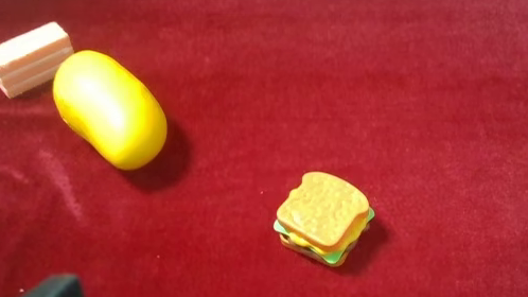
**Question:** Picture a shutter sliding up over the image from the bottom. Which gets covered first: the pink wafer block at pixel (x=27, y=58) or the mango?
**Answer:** The mango.

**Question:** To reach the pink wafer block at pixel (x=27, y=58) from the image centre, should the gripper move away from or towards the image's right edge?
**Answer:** Away from.

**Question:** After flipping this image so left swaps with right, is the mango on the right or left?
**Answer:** Right.

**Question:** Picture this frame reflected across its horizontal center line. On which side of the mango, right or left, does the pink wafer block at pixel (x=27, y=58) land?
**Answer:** Left.

